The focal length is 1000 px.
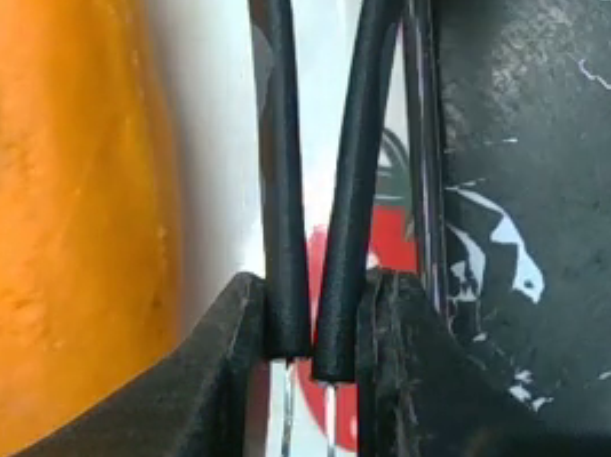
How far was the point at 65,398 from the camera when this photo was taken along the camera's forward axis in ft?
0.72

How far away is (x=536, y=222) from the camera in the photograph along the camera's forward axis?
0.803ft

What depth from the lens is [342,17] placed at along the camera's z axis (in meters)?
0.25

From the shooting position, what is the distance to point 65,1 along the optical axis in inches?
8.55

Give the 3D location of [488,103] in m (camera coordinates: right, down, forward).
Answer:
(0.047, -0.032, 0.248)

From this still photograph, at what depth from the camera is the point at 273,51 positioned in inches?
5.69

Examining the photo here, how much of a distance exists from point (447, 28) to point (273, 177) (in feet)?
0.39

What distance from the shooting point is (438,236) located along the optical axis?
0.801 feet

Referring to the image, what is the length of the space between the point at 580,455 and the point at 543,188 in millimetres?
217

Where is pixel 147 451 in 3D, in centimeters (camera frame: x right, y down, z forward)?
(-1.2, 1.8, 8.1)

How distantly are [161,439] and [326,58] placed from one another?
7.11 inches

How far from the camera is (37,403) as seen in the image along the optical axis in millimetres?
219

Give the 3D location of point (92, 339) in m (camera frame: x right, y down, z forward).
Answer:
(-0.045, 0.024, 0.219)

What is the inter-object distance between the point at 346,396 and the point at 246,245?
0.151ft

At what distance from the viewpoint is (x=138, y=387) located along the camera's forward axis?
0.324 ft

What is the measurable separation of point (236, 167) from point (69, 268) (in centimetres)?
5.8

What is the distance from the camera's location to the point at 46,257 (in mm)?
217
